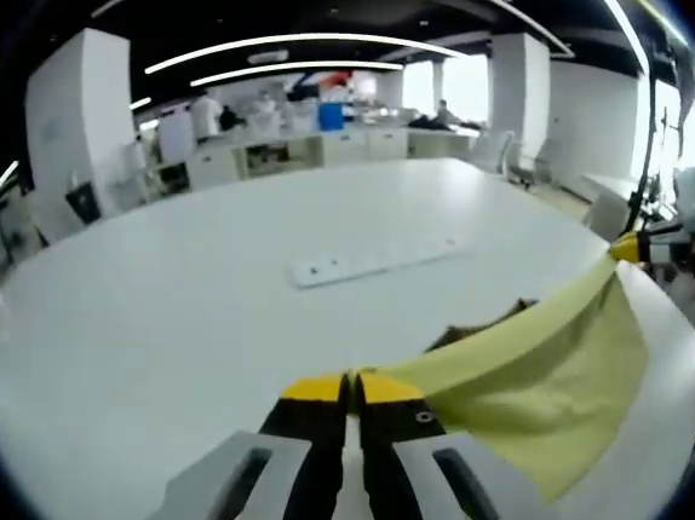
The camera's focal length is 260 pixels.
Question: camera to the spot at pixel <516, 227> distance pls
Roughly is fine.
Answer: 45 cm

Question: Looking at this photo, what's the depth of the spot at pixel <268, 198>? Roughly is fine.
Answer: 61 cm

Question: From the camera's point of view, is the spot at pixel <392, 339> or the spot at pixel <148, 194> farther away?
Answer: The spot at pixel <148, 194>

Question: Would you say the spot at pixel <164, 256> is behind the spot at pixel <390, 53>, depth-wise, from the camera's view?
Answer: No

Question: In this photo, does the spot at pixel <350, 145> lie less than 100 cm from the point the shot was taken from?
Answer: No

